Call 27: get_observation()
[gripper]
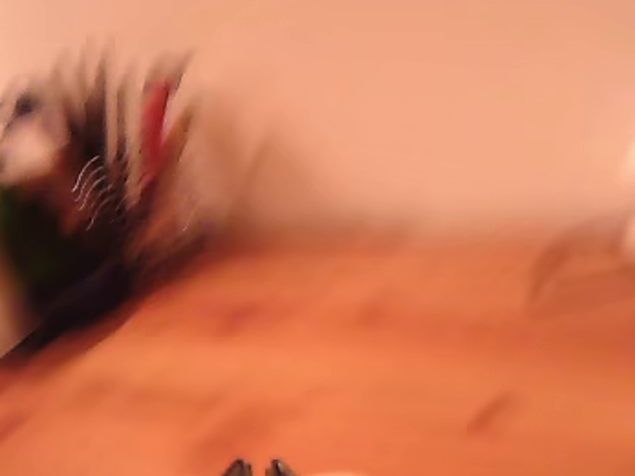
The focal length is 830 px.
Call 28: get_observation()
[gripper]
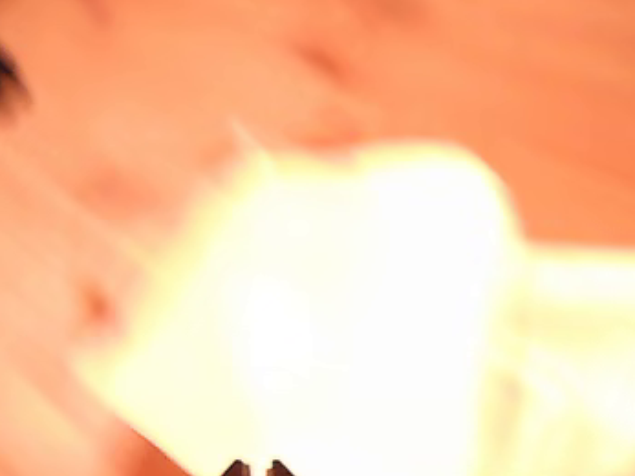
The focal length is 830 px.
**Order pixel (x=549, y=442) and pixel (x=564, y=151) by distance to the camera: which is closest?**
pixel (x=549, y=442)

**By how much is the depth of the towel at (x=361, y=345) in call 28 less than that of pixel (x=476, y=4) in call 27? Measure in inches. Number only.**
16.6

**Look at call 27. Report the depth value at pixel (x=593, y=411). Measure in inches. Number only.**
21.8

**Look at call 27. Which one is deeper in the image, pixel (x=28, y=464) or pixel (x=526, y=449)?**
pixel (x=28, y=464)

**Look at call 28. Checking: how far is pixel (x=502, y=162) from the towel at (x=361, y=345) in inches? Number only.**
4.3

